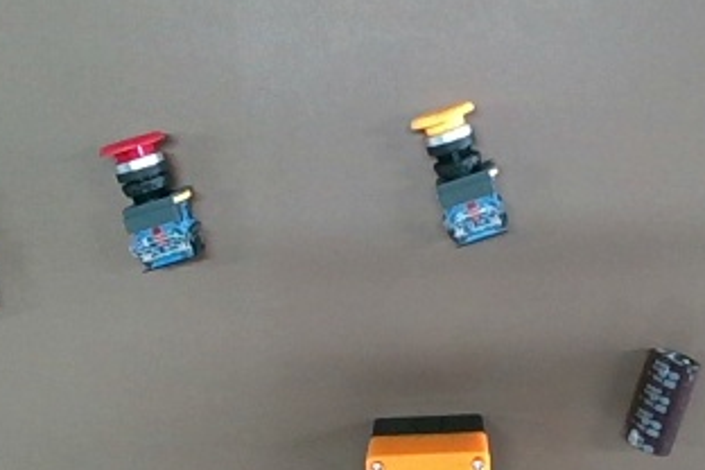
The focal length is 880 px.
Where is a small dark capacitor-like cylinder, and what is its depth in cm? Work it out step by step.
Position in the image: (669, 373)
Edges: (643, 451), (676, 350)
Size in pixels = sqrt((676 - 643)^2 + (451 - 350)^2) = 106 px
Physical size: about 6.7 cm
Depth = focal length * physical size / size in pixels = 880 * 6.7 / 106 = 55.6 cm
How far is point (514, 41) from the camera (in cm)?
52.3
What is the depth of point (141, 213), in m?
0.511
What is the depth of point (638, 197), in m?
0.540
